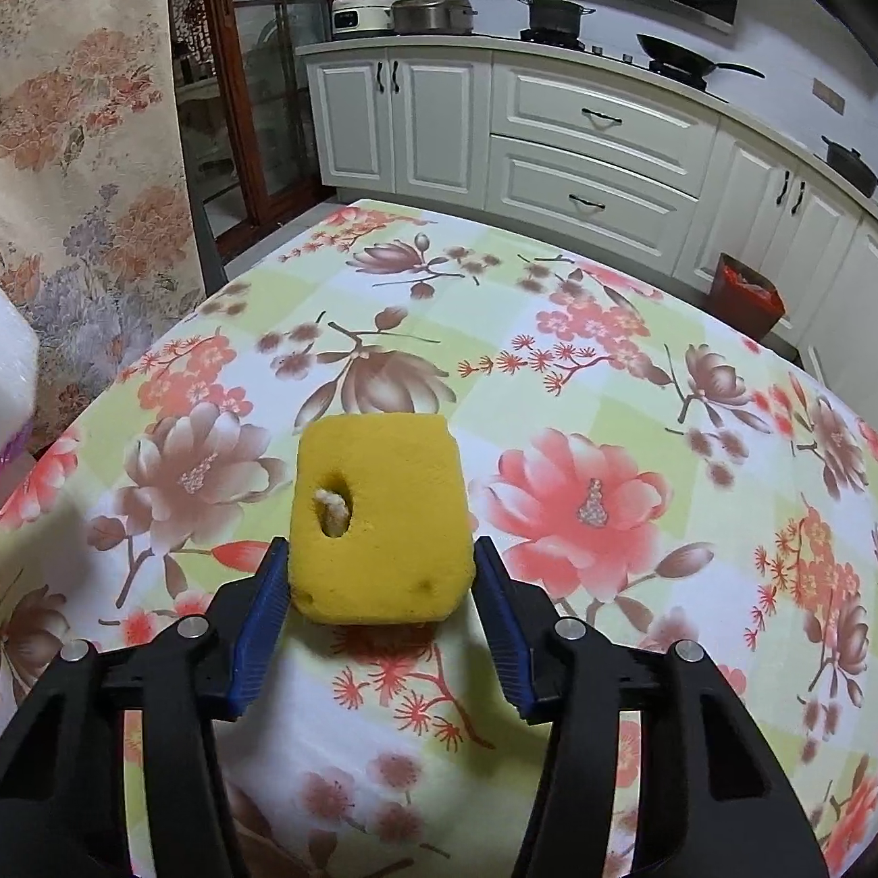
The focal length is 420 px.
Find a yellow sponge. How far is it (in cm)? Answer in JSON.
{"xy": [403, 559], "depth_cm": 11.1}
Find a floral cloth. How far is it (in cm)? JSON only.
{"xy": [654, 471], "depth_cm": 15.3}
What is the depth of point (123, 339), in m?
0.42
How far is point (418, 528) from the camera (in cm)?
11.6
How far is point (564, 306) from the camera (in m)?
0.22
